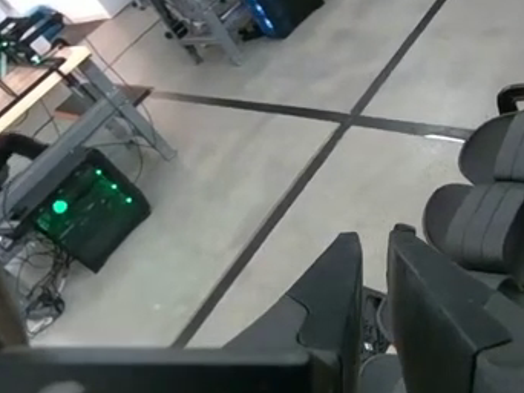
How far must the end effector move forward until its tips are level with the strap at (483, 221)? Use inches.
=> 13.6
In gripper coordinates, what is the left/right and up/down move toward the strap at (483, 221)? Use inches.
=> right by 5.5, then down by 6.4
